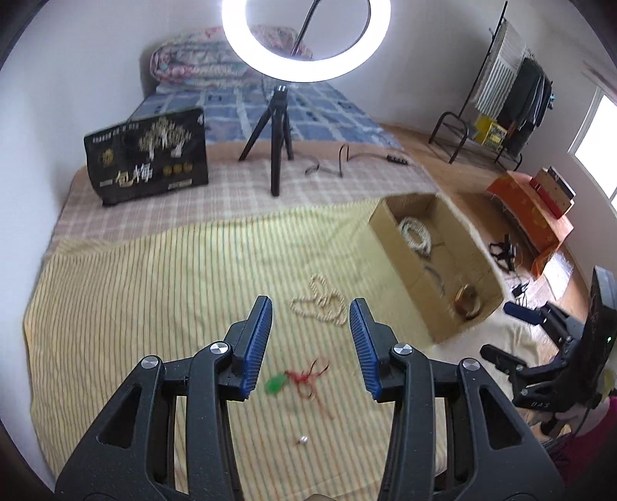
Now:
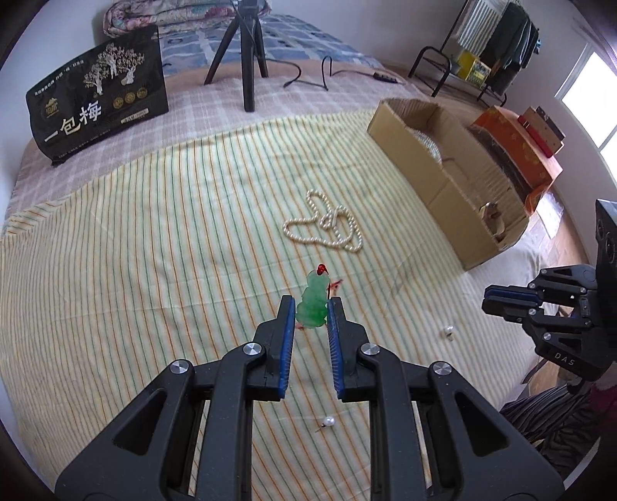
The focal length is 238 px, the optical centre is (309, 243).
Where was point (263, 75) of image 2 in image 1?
[289, 158]
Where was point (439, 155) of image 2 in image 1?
[429, 243]
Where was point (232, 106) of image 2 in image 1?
[261, 190]
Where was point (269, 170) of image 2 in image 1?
[285, 256]
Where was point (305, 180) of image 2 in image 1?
[312, 266]
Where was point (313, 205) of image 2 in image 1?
[314, 287]
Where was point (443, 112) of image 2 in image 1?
[439, 202]
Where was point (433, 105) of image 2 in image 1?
[430, 195]
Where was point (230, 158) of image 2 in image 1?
[256, 241]
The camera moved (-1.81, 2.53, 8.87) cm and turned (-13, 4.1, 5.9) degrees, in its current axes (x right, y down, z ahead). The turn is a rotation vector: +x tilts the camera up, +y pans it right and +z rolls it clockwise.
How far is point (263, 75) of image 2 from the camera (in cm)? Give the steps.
Same point in image 1: (289, 158)
Lens distortion: too large to triangulate
Depth by eye ~ 36.2 cm
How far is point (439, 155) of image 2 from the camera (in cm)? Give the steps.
Same point in image 1: (429, 243)
Lens distortion: too large to triangulate
Depth by eye ~ 32.5 cm
